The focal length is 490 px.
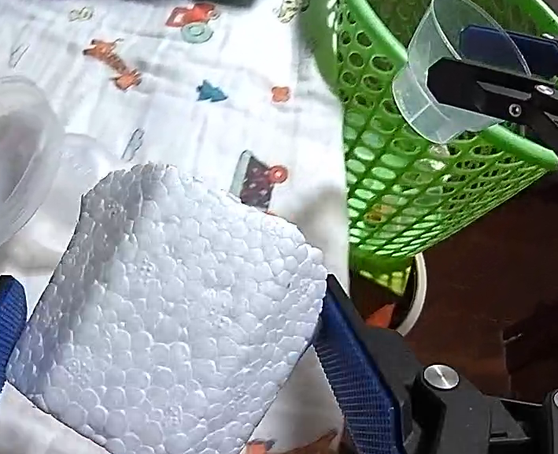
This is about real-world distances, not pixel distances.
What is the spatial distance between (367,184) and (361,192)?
12 mm

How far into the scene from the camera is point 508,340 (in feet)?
3.059

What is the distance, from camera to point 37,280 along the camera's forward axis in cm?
21.1

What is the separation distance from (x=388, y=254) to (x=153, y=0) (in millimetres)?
315

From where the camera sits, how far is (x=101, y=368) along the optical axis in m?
0.090

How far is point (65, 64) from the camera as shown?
0.270 m

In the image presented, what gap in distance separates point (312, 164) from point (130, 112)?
110mm

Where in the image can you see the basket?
(369, 75)

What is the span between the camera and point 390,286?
49.4cm

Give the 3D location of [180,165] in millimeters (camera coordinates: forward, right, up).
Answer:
(258, -53, 33)

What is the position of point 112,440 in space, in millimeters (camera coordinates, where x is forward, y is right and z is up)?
(87, -31, -44)

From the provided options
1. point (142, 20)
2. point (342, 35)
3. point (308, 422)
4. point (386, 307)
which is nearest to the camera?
point (308, 422)

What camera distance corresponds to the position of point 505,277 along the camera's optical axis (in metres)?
1.000

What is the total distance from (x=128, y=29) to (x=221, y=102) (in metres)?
0.088

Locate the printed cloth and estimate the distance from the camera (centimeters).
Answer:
(24,48), 26.7 centimeters

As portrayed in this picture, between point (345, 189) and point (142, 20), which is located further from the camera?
point (142, 20)

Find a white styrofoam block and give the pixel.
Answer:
(169, 324)

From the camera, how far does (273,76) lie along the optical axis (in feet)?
0.990

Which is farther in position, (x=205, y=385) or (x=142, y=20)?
(x=142, y=20)

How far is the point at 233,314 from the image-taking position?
9.9 centimetres
